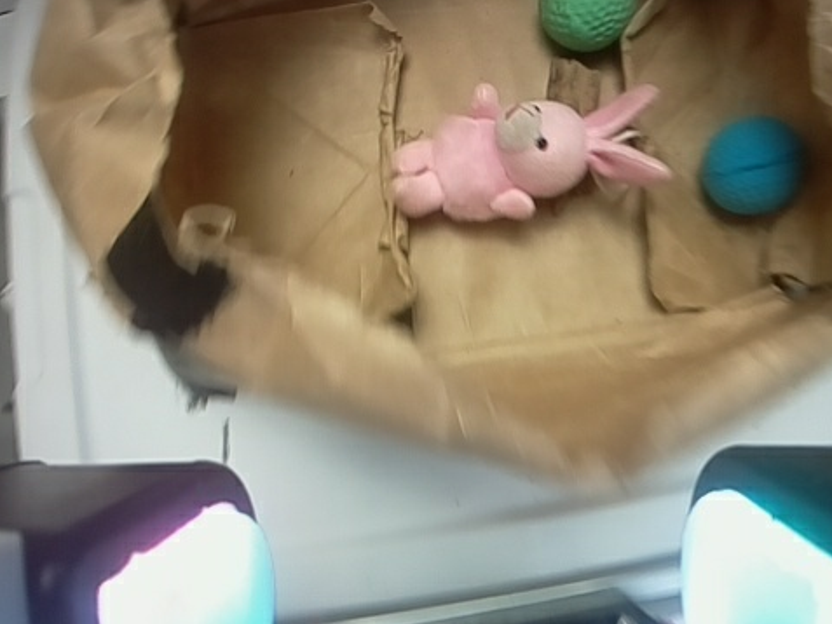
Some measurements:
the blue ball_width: 37 millimetres.
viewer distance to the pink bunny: 219 millimetres.
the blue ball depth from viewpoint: 224 millimetres.
